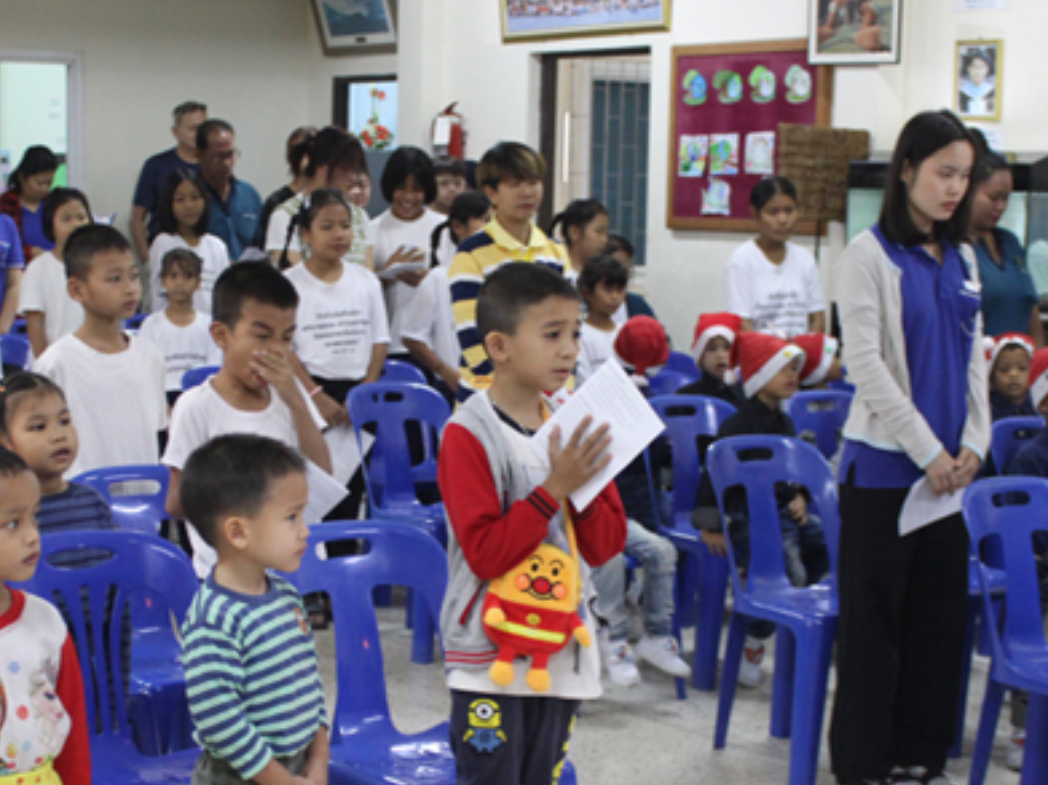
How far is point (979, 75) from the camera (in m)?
8.613
